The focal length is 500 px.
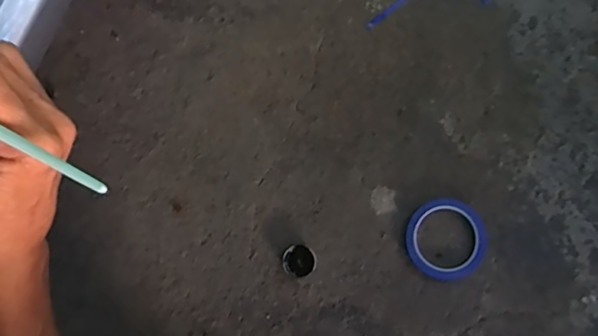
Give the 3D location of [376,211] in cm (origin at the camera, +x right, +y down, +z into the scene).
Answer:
(10.1, 5.6, 64.6)

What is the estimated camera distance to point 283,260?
2.049 ft

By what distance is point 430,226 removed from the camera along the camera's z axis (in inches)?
24.90

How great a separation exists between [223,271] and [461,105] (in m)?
0.383

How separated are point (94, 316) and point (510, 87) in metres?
0.616

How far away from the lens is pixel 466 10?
27.54 inches

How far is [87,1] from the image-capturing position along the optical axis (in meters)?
0.726

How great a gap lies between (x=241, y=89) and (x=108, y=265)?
28.6 cm

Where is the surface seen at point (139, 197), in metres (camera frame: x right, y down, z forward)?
(-0.208, 0.039, 0.662)

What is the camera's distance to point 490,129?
65.9 centimetres

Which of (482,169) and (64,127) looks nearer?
(64,127)

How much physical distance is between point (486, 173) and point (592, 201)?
0.446 ft

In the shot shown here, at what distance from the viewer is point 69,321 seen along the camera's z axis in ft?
2.050

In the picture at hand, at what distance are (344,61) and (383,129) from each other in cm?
11.1

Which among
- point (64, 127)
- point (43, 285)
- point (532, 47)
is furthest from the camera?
point (532, 47)

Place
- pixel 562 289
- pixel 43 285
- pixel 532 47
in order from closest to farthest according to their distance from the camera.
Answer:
pixel 43 285 → pixel 562 289 → pixel 532 47

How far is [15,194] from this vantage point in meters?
0.251

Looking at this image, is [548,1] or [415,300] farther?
[548,1]

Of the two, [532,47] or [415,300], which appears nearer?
[415,300]

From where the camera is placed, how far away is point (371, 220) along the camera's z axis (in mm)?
645

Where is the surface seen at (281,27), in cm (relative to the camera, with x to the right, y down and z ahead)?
(-2.5, -19.7, 70.6)

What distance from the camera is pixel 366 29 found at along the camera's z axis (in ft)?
2.314

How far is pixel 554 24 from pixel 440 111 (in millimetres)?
210
